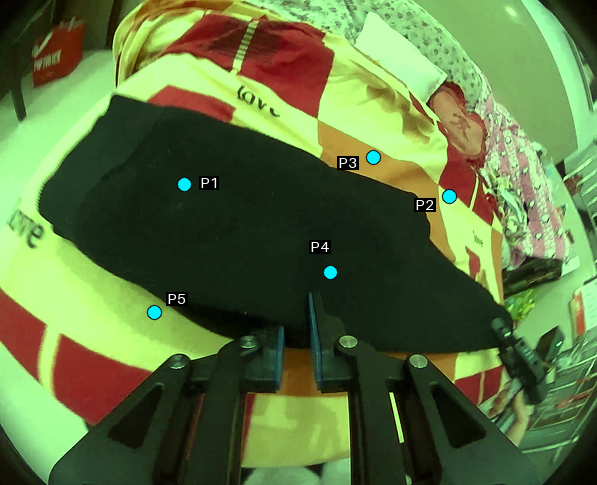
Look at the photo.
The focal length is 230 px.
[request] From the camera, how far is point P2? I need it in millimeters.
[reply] Roughly 362 mm from the viewpoint.
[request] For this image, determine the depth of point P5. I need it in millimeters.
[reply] Depth: 110 mm.
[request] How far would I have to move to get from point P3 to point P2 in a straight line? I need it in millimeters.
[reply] Roughly 213 mm.
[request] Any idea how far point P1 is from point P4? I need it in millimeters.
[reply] approx 111 mm
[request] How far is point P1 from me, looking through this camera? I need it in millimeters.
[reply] About 125 mm from the camera.
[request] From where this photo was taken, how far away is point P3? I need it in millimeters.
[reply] 274 mm or so.
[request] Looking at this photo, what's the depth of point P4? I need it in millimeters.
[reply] It's roughly 154 mm from the lens.
